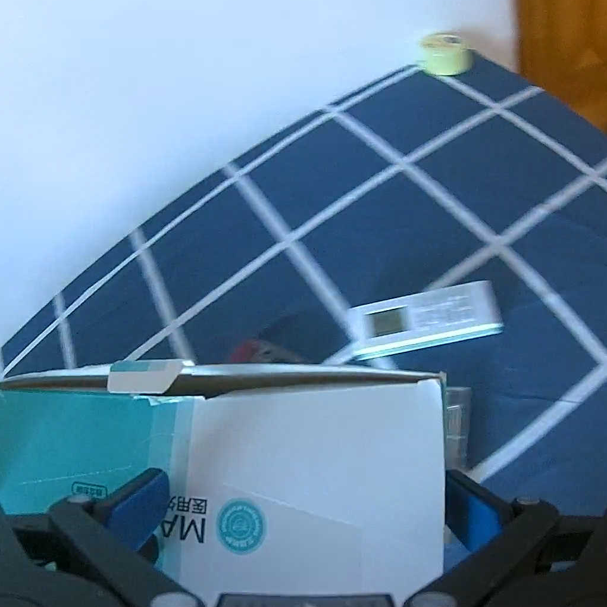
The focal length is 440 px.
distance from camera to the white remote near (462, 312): 0.338 meters
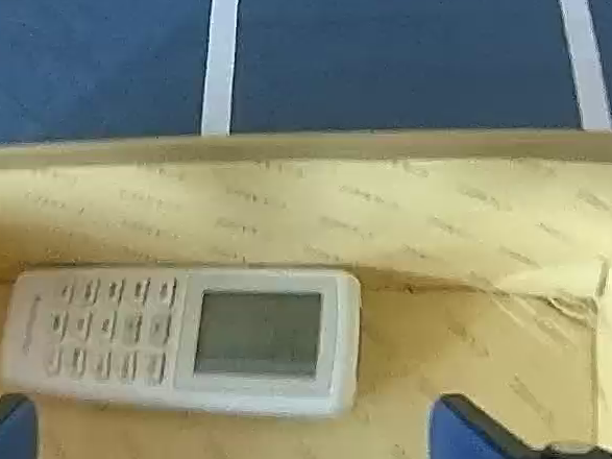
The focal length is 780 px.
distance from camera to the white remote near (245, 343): 0.256 meters
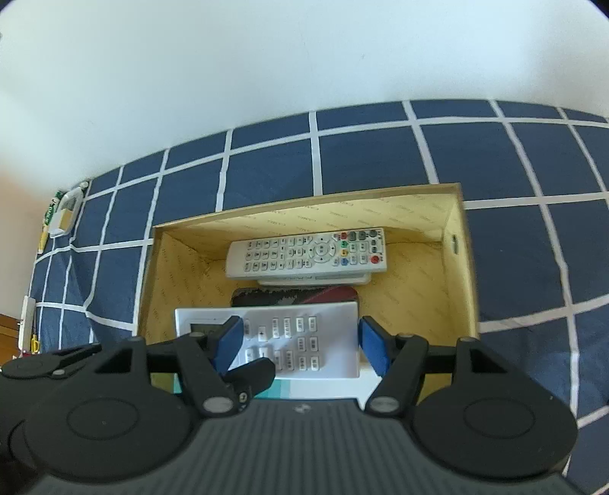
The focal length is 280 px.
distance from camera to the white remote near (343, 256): 0.281 meters
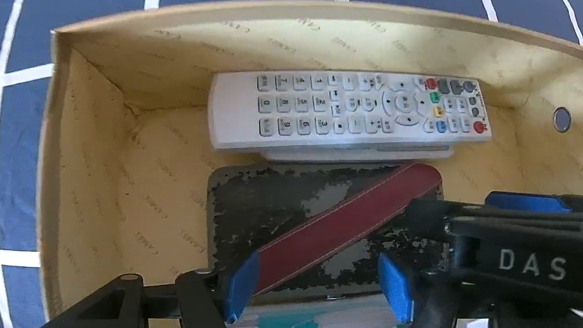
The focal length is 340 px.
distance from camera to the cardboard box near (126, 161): 0.203 meters
